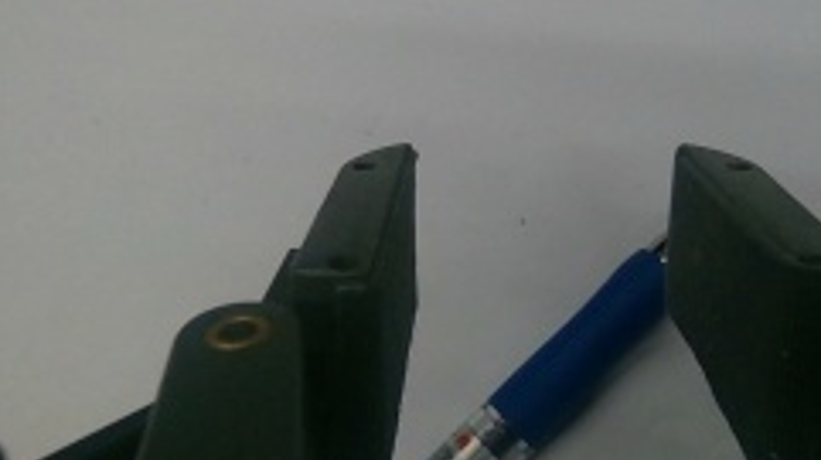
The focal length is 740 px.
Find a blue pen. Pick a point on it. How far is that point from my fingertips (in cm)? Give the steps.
Where the fingertips would meet: at (522, 199), depth ≈ 11.2 cm
Blue pen: at (529, 407), depth ≈ 12.9 cm
Ahead = object depth - fingertip depth = 12.9 - 11.2 = 1.7 cm
Right of the fingertips ≈ 0.3 cm
Down from the fingertips ≈ 3.7 cm
Distance = √(ahead² + right² + down²) = √(1.7² + 0.3² + 3.7²) = 4.1 cm
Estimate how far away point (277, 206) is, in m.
0.157
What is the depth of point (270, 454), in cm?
5.3
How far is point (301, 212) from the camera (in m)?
0.155
